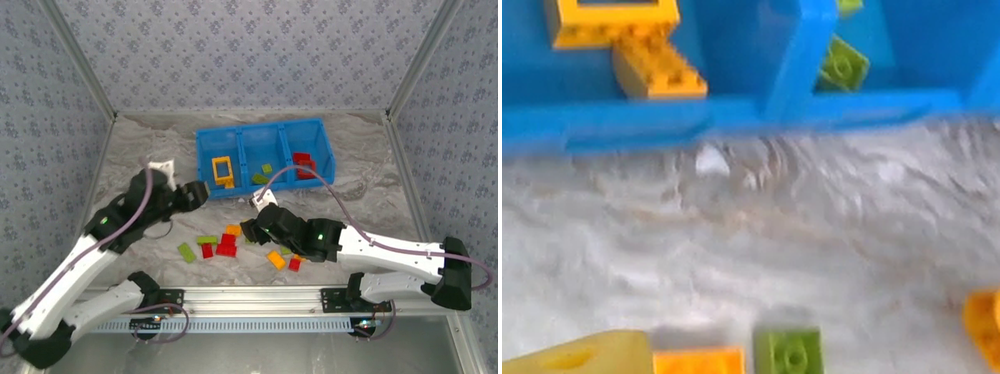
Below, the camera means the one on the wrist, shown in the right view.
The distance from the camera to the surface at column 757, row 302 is 0.38 metres.
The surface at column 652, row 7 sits 0.35 metres from the camera.
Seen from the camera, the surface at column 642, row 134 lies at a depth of 0.33 metres.
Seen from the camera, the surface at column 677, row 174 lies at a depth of 0.38 metres.
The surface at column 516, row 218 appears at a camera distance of 0.34 metres.
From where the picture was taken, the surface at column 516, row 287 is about 0.33 metres away.
